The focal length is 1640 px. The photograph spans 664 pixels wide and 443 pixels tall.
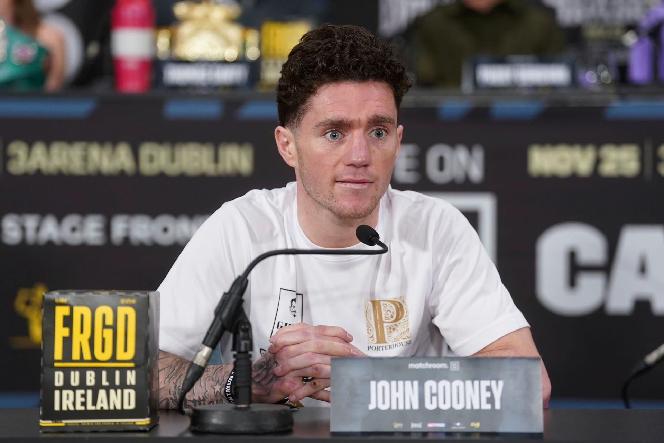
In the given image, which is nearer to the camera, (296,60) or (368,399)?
(368,399)

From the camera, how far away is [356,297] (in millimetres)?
3582

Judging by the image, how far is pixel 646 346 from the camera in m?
5.31

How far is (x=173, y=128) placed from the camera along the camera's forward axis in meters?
5.55

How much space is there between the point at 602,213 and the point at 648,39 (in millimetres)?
1394

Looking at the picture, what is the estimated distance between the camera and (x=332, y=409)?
2.36m

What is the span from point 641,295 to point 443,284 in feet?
6.16

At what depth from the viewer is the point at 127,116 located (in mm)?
5516

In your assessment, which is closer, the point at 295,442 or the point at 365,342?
the point at 295,442

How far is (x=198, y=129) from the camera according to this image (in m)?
5.54

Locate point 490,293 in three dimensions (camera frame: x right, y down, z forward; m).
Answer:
(0.34, 0.15, 3.52)

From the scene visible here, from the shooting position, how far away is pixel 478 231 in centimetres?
542

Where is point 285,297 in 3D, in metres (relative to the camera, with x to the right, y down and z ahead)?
(-0.10, 0.16, 3.54)

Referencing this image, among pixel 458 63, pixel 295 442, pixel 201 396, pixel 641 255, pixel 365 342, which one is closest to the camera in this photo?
pixel 295 442

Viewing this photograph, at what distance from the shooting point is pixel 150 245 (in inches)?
215

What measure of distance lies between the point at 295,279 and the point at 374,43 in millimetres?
540

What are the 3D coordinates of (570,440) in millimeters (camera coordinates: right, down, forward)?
(324, 298, 2229)

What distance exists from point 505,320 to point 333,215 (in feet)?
1.45

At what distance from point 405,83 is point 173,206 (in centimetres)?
208

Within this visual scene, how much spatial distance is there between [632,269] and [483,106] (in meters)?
0.73

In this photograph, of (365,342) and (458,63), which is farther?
(458,63)

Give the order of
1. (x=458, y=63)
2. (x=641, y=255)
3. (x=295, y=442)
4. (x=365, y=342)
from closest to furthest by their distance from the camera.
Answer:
(x=295, y=442), (x=365, y=342), (x=641, y=255), (x=458, y=63)

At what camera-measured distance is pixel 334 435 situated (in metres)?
2.30
